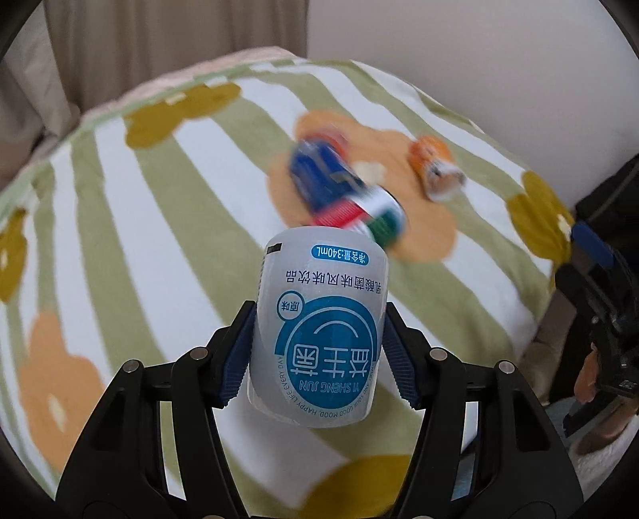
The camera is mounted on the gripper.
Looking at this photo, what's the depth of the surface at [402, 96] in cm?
43.6
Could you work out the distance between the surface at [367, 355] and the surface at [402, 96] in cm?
52.9
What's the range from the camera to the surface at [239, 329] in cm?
9.2
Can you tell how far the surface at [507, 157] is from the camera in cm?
39.2
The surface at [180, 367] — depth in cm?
6.6
